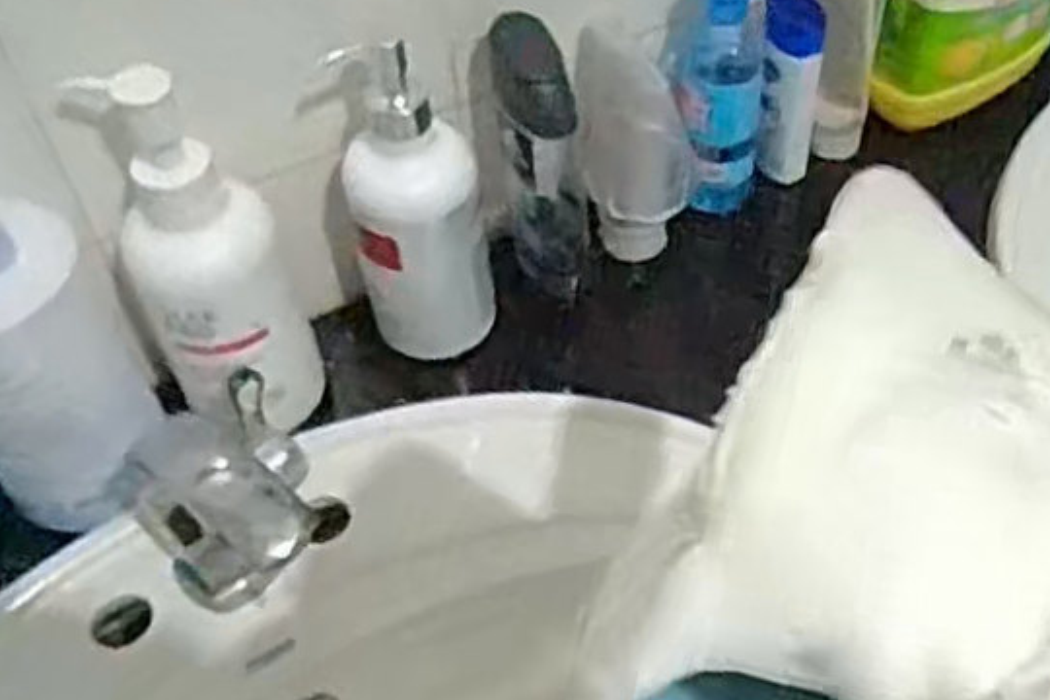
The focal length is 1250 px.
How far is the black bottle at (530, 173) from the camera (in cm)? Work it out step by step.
Opposite edges: (521, 10), (562, 300)
Actual size ≈ 16.0 cm
Size in pixels = √((562 − 521)² + (300 − 10)²) = 293 px
Depth = focal length × actual size ÷ size in pixels = 1250 × 16.0 ÷ 293 = 68.3 cm
